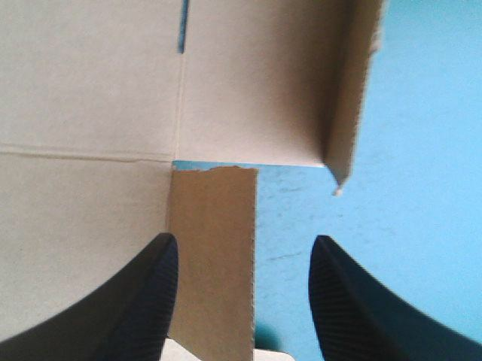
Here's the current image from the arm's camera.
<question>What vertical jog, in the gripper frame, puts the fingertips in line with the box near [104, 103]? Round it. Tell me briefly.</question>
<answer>Go 3 centimetres up.</answer>
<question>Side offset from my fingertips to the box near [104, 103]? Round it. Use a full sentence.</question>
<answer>Relative to the jaws, the side-to-side position of the box near [104, 103] is 7 centimetres left.</answer>
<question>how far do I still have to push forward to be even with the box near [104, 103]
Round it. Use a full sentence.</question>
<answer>Along where the gripper points, the separation between its tips and the box near [104, 103] is 10 centimetres.</answer>
